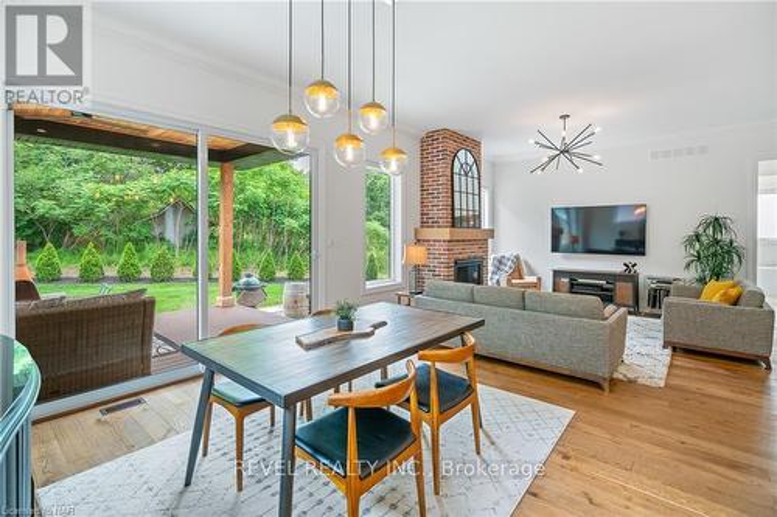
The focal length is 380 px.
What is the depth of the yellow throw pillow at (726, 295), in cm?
385.5
